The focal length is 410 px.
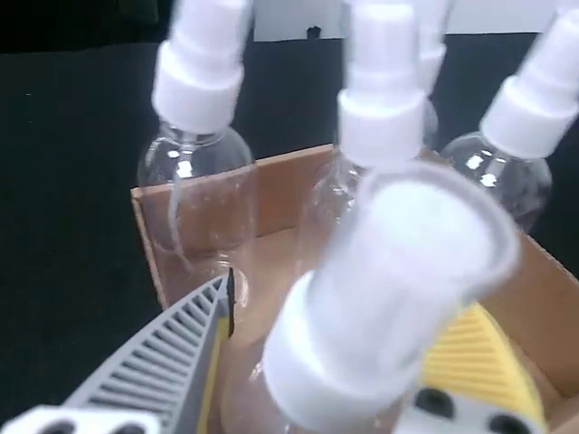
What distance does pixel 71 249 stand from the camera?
228 millimetres

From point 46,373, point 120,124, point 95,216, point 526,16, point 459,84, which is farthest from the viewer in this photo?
point 526,16

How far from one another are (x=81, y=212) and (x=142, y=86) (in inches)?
5.44

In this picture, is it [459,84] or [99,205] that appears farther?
[459,84]

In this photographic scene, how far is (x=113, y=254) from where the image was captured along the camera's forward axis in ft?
0.75

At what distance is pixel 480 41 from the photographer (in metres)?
0.43

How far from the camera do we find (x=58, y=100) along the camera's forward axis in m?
0.32

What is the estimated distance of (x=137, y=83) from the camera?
1.116 feet

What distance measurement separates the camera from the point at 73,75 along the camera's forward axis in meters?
0.34

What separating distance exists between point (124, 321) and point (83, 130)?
0.16m

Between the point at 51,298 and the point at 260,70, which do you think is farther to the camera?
the point at 260,70

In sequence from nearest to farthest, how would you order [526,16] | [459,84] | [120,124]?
[120,124] < [459,84] < [526,16]

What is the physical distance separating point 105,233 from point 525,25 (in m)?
0.90

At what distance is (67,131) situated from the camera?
0.29m

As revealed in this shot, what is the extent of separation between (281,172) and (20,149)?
180 millimetres

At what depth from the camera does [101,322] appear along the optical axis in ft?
0.67

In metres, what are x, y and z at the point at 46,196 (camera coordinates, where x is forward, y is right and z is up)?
(0.252, -0.141, 0.009)

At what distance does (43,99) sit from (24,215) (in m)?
0.12

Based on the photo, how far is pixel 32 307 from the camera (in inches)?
8.03

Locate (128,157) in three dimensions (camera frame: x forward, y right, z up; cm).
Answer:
(28.2, -10.2, 3.7)

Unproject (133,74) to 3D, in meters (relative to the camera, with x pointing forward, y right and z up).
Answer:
(0.348, -0.122, 0.115)

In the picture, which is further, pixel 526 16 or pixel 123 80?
pixel 526 16

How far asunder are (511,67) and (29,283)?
44.3 centimetres
